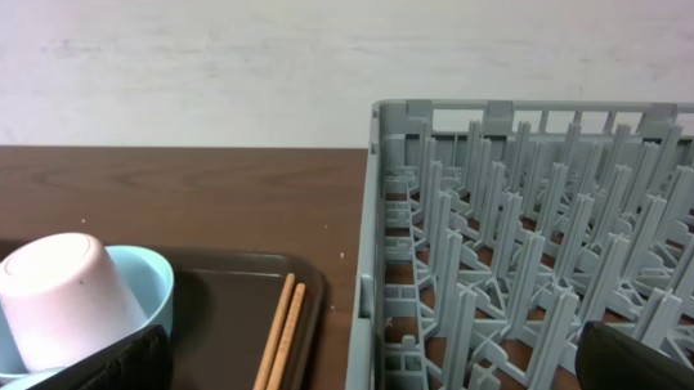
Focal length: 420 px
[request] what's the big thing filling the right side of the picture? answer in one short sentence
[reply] it's a grey plastic dish rack with rows of upright pegs.
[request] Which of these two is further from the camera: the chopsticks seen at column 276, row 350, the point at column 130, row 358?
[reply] the chopsticks seen at column 276, row 350
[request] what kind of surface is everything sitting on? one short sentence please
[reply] everything is on a dark brown, wood-look tabletop.
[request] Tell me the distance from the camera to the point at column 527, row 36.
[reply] ~0.521 m
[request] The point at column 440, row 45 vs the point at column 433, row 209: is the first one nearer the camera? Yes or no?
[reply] no
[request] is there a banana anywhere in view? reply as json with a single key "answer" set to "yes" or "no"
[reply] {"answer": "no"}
